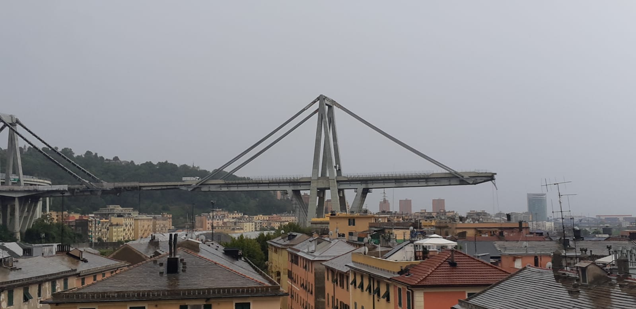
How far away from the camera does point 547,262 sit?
34625 mm

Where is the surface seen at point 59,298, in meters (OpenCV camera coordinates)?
(-7.78, 4.33, 20.95)

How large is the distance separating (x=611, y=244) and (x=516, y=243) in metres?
5.37

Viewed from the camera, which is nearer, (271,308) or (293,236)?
(271,308)

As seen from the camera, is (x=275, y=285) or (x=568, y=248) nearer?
(x=275, y=285)

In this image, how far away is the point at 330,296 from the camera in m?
39.0

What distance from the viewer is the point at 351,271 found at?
108 feet

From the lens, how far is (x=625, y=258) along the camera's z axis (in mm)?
17828

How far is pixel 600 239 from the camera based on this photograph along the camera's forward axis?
5669 cm

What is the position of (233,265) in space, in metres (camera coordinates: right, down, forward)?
(-3.58, 4.68, 29.42)

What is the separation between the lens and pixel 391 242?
40.8 metres

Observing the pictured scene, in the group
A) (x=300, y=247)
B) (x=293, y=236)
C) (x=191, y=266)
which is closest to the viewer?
(x=191, y=266)

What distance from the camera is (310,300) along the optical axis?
145ft

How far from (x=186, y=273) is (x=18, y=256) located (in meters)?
24.5

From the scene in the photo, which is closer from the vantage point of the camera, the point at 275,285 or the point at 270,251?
the point at 275,285

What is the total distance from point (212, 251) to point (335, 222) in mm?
39014

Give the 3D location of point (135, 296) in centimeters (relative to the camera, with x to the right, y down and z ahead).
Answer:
(-556, 433, 2122)

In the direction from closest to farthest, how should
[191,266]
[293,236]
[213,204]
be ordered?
1. [191,266]
2. [293,236]
3. [213,204]

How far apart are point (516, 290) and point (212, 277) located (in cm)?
959

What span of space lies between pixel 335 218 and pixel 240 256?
35.7 meters

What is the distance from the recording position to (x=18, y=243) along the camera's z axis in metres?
68.4

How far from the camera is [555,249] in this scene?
1436 inches

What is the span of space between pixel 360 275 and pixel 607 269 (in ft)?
42.4
